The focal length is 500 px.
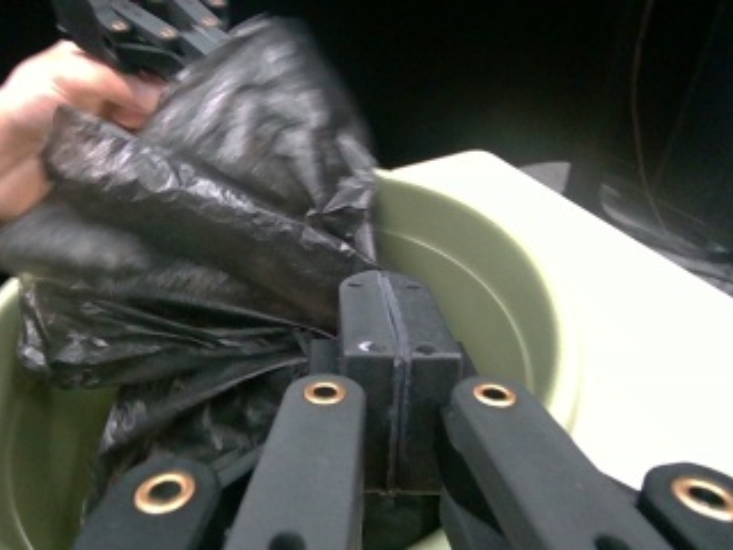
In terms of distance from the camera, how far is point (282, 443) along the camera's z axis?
0.060m

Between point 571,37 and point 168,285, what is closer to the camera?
point 168,285

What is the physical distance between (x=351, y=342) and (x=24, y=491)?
157 mm

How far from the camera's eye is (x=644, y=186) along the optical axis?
5.342ft

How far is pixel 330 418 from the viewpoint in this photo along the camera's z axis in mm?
65

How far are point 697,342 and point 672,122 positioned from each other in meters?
1.315

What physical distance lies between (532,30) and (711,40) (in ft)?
1.444

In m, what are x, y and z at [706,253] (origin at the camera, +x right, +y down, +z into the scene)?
(1.031, -0.066, 1.591)

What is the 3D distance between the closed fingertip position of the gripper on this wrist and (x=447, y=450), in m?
0.044

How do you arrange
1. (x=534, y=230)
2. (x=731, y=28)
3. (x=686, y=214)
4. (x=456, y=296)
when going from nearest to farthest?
1. (x=456, y=296)
2. (x=534, y=230)
3. (x=731, y=28)
4. (x=686, y=214)

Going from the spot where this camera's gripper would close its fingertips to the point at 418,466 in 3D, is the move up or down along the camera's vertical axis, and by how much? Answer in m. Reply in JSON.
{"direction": "down", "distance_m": 0.025}

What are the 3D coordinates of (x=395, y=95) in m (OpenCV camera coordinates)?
(0.071, -0.465, 1.296)

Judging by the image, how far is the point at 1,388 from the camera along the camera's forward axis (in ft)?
0.562

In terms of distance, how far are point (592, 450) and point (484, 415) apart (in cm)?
32.9

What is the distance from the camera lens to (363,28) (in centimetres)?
116.9

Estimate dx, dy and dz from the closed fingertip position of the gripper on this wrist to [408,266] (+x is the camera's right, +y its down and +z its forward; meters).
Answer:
(0.021, -0.011, 0.152)

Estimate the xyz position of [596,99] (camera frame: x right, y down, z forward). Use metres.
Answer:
(0.682, -0.523, 1.535)

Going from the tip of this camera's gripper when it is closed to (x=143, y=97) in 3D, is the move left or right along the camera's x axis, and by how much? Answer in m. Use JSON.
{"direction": "left", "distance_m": 0.110}

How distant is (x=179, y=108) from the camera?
18.1 centimetres

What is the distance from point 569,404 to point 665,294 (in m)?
0.397

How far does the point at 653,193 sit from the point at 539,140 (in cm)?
39.5

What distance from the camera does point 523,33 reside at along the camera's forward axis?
1.363 m

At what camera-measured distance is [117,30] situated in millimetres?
215

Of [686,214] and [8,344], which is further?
[686,214]

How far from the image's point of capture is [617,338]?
432 mm

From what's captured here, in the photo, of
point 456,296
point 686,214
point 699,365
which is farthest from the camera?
point 686,214

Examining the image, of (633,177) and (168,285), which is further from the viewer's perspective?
(633,177)
